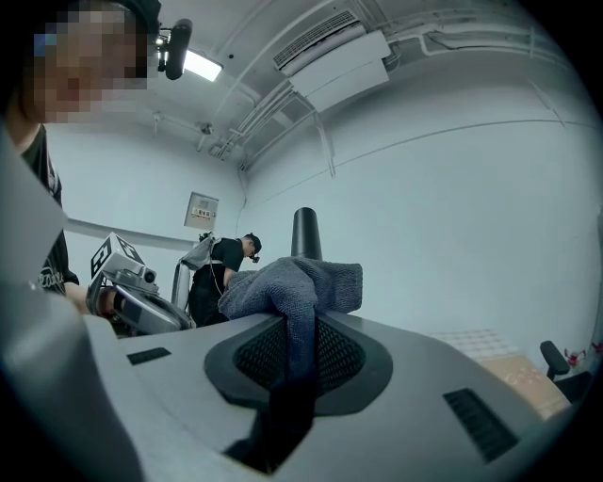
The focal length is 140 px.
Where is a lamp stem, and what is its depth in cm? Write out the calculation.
Location: (306, 234)
Edge pixels: (292, 233), (318, 233)
Span in pixels = 318 - 292 = 26 px
Physical span: about 3.6 cm
Depth = focal length * physical span / span in pixels = 140 * 3.6 / 26 = 19.4 cm
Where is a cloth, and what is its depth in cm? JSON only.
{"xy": [292, 287], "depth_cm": 9.2}
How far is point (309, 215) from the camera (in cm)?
21.5
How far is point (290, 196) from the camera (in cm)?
169.2
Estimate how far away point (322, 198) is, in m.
1.367
